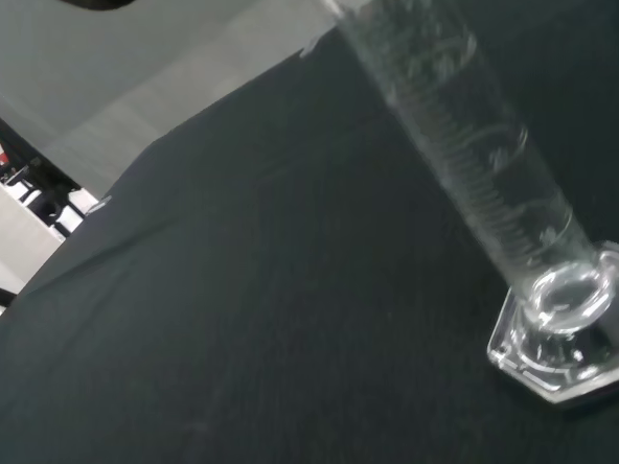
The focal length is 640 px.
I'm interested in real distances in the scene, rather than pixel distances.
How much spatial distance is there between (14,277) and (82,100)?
0.793 metres

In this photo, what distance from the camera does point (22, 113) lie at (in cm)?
204.1

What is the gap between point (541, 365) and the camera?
0.205m

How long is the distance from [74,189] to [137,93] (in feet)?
4.521

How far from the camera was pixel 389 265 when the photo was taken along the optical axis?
12.05 inches

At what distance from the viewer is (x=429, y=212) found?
1.049 feet

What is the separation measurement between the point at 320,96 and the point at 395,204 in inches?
10.66

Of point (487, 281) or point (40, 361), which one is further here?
point (40, 361)

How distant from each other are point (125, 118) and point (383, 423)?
6.289 feet

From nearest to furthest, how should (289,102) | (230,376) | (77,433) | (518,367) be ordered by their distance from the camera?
(518,367)
(230,376)
(77,433)
(289,102)

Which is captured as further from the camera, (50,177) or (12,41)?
(50,177)

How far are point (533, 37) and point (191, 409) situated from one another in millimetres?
297

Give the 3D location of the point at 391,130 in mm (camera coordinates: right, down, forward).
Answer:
(55, -68, 428)

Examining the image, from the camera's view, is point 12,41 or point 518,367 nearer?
point 518,367

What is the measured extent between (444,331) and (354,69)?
386 millimetres

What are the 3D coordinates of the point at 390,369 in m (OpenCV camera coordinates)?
(0.032, 0.054, 0.252)

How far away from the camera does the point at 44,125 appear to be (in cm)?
206.9

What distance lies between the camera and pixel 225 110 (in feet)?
2.661

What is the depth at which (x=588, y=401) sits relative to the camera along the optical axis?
18.8 centimetres

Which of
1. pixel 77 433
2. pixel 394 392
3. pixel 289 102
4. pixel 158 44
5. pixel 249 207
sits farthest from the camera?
pixel 158 44

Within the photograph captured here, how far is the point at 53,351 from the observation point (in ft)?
1.710

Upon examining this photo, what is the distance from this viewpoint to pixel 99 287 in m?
0.576

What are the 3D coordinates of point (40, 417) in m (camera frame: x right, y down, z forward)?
(-0.182, 0.126, 0.436)
